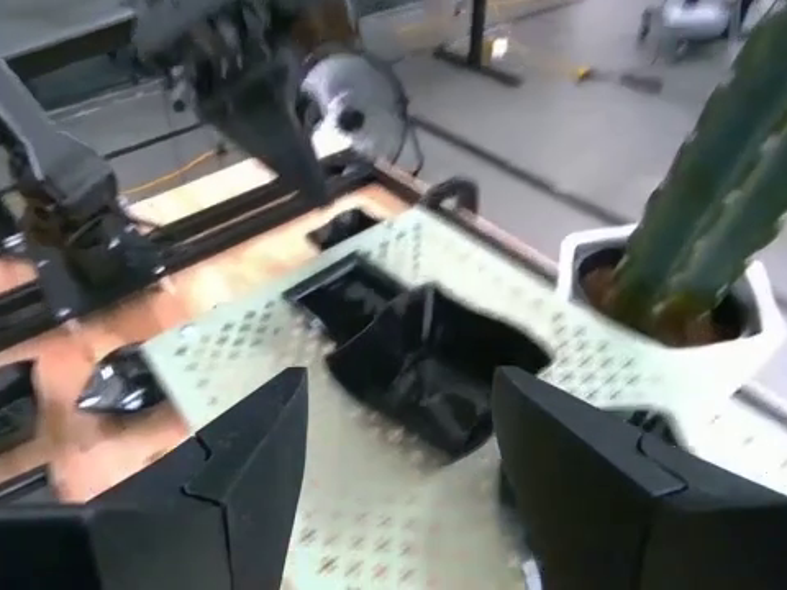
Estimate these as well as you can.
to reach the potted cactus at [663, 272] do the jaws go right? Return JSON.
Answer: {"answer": true}
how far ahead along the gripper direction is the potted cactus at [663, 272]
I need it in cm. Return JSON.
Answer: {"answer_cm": 21}
